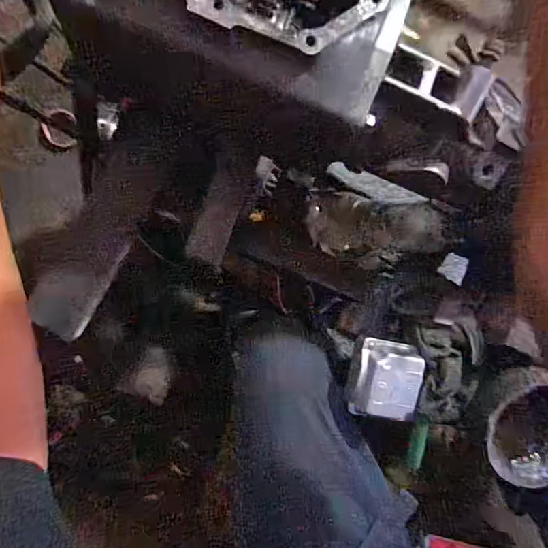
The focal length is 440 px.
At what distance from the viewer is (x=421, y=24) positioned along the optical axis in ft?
1.168

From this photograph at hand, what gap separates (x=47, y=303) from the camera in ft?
1.484

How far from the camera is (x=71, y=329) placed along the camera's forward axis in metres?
0.465

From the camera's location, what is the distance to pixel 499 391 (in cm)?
48.9

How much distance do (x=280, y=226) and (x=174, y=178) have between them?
0.136 m

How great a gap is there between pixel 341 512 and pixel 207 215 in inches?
15.00

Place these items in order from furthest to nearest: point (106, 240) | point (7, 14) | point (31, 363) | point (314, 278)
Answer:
1. point (314, 278)
2. point (106, 240)
3. point (7, 14)
4. point (31, 363)

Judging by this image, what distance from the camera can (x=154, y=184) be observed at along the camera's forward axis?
50.5cm

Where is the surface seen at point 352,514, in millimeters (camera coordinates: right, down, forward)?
(90, 278, 503)

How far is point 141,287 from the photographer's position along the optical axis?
1.691ft

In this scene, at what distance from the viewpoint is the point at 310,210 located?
53.4 cm

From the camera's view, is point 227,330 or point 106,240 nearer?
point 106,240

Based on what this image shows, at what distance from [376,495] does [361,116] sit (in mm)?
420

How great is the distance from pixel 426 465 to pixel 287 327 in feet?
0.776

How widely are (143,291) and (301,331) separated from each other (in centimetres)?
19.7

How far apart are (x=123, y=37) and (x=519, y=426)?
0.598 meters

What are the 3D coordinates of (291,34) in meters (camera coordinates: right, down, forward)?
(0.012, -0.163, 0.309)

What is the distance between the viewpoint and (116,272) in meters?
0.494

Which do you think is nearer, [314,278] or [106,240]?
[106,240]

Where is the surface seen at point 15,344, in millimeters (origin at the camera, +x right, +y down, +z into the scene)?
(-190, 52, 317)

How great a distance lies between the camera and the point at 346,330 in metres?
0.537

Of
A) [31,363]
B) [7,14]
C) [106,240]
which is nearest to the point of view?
[31,363]

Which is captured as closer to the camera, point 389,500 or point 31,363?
point 31,363
